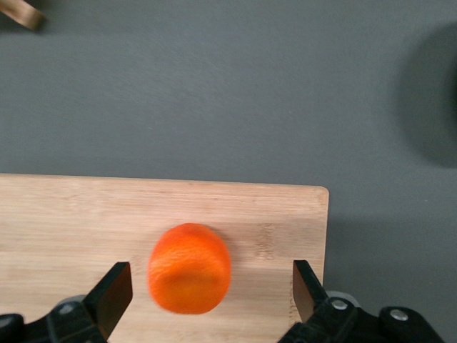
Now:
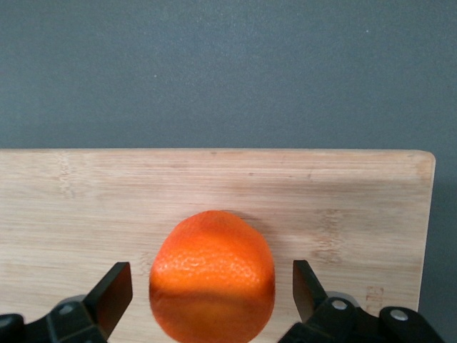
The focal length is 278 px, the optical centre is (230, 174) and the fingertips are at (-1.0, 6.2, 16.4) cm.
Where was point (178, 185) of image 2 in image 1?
[164, 205]
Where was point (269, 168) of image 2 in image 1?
[228, 195]
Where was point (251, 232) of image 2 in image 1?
[216, 237]
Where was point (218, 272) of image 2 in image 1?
[196, 259]
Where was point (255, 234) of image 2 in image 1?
[218, 239]
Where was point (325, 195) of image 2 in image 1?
[263, 214]
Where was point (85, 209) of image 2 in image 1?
[88, 222]
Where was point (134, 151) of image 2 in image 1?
[133, 180]
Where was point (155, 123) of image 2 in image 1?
[147, 161]
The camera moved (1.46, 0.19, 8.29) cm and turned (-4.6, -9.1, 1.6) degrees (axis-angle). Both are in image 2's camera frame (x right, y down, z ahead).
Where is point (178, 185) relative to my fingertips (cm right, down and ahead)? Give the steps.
Same point in image 1: (164, 205)
Lens distortion: small
Corrected for the turn = (164, 205) rotated by (4.6, 9.1, -1.6) degrees = (210, 183)
Disparity in x = 210 - 178 = 32 px
Pixels from centre = 210 - 230 = -20 px
Depth = (focal length × move right - pixels from centre × move ahead) / disparity = (278 × 1.46 - (-20) × 8.29) / 32 = (405.88 - (-165.8)) / 32 = 571.68 / 32 = 17.9 cm
Right of the camera = (x - centre x) × depth / focal length = (178 - 230) × 17.9 / 278 = -3.3 cm
Down from the camera = (y - centre y) × depth / focal length = (185 - 174) × 17.9 / 278 = 0.7 cm
Offset = (right, down, depth) - fingertips = (-3.3, 0.7, 17.9) - (-1.0, 6.2, 16.4) = (-2.3, -5.5, 1.5) cm
Would the fingertips close on that exact spot? no
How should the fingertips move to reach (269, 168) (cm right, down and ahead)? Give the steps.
Same point in image 1: (228, 195)
Lens distortion: small
Corrected for the turn = (228, 195) rotated by (4.6, 9.1, -1.6) degrees = (273, 172)
Disparity in x = 273 - 269 = 4 px, too small to triangulate
Depth ≈ 17.0 cm
Right of the camera = (x - centre x) × depth / focal length = (269 - 230) × 17.0 / 278 = 2.4 cm
Down from the camera = (y - centre y) × depth / focal length = (168 - 174) × 17.0 / 278 = -0.4 cm
Offset = (right, down, depth) - fingertips = (2.4, -0.4, 17.0) - (-1.0, 6.2, 16.4) = (3.4, -6.6, 0.6) cm
Would the fingertips close on that exact spot? no
